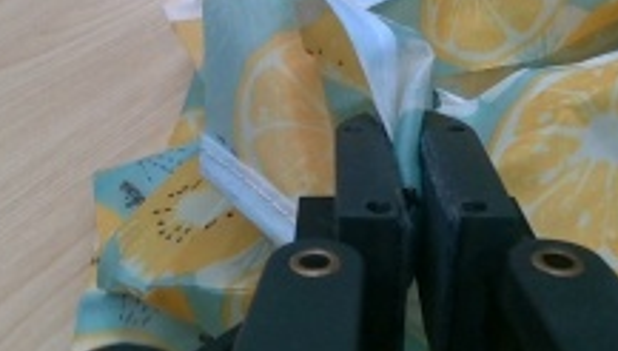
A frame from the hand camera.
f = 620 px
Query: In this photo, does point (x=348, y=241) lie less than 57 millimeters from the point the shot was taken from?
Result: Nope
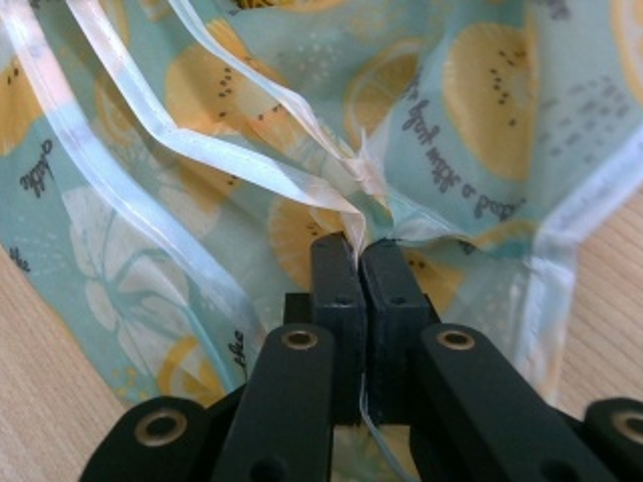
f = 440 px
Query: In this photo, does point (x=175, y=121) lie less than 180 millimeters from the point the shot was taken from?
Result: Yep
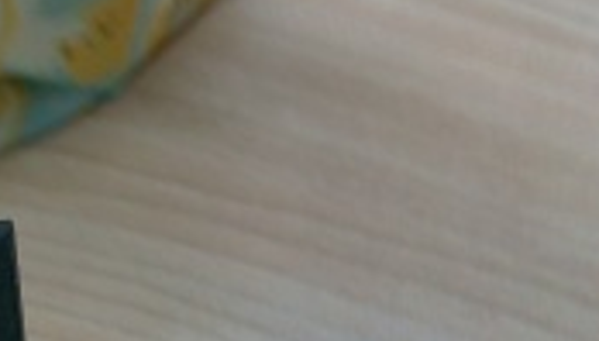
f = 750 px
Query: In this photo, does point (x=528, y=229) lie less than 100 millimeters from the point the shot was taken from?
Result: Nope
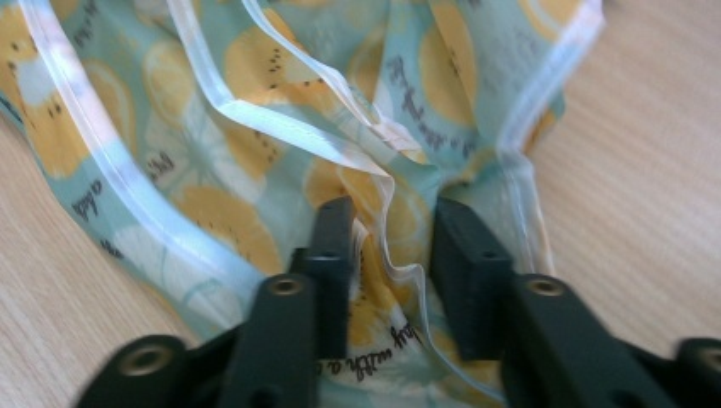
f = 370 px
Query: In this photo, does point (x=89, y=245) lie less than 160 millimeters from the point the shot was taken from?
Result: Yep
